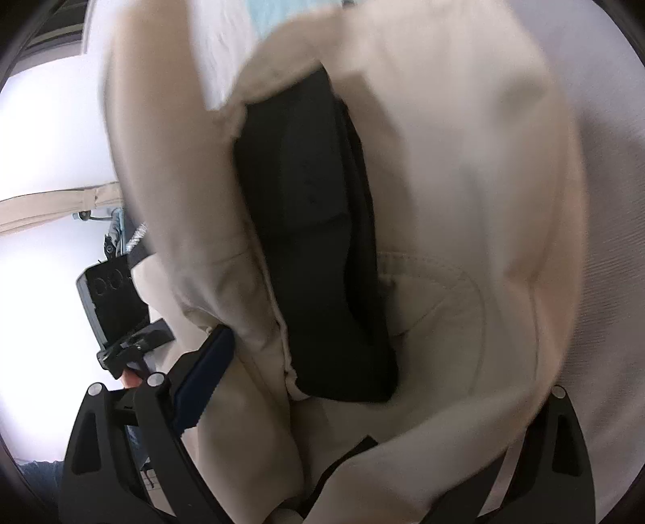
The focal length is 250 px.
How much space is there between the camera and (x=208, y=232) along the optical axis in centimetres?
8.9

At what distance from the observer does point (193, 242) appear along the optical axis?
0.289 ft
